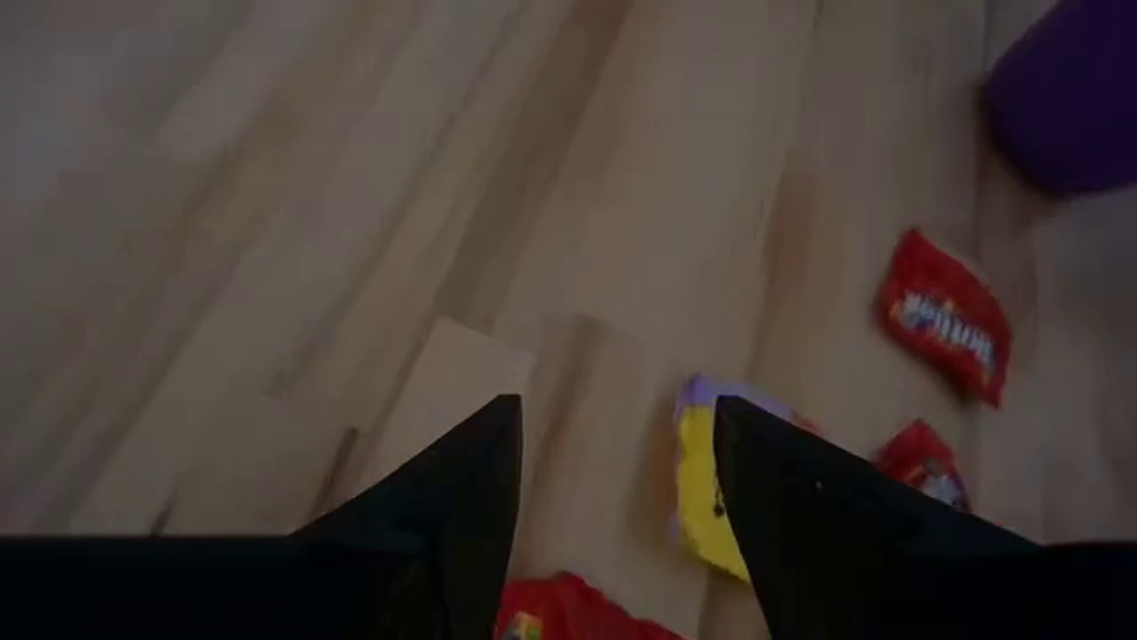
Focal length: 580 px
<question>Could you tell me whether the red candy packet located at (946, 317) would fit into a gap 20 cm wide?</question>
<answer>yes</answer>
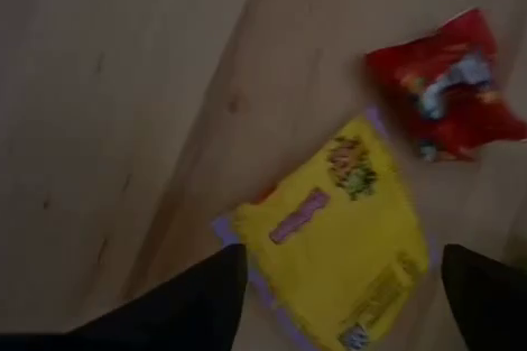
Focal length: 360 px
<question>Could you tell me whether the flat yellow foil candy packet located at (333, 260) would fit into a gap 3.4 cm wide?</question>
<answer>no</answer>
